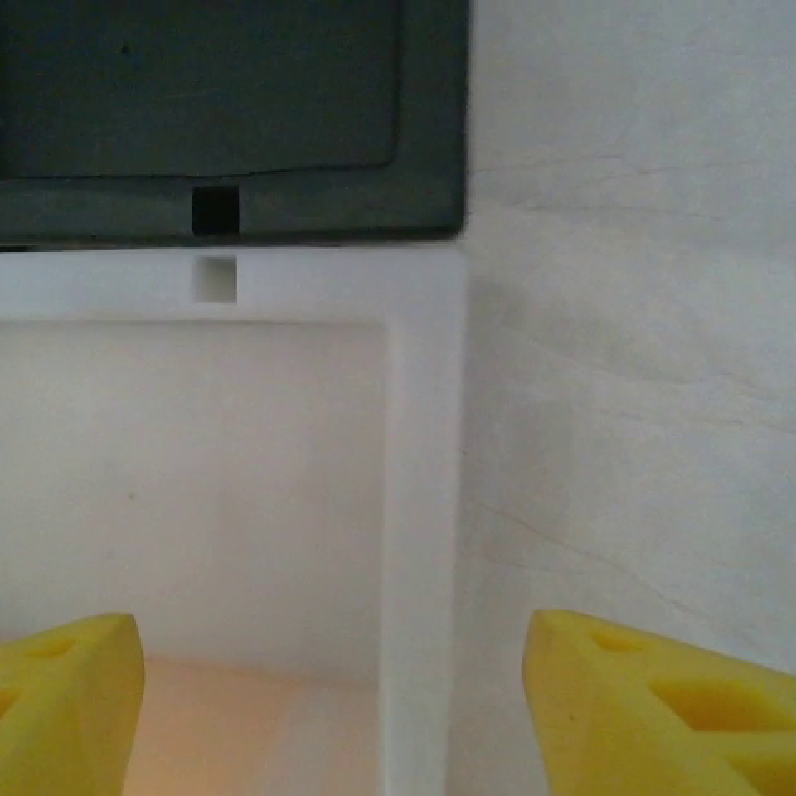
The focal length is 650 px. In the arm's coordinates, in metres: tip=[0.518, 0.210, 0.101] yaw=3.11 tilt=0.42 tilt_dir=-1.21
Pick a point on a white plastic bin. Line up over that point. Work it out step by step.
White plastic bin: pixel (32, 451)
Where the gripper would land: (383, 509)
Gap right in the picture ≈ -0.106 m
Gap up in the picture ≈ 0.014 m
Picture right, in the arm's axes = (cos(yaw), sin(yaw)) = (cos(3.11), sin(3.11)) = (-1.000, 0.032)
Picture up, in the arm's axes = (-sin(yaw), cos(yaw)) = (-0.032, -1.000)
Move = gap right × picture right + gap up × picture up = -0.106 × (-1.000, 0.032) + 0.014 × (-0.032, -1.000) = (0.106, -0.017) m
Target = tip + move = (0.518, 0.210) + (0.106, -0.017) = (0.624, 0.193) m
Length of the move = √(0.106² + (-0.017)²) = 0.107 m
Already lined up (within 0.02 m)? 0.107 ≥ 0.02, so no
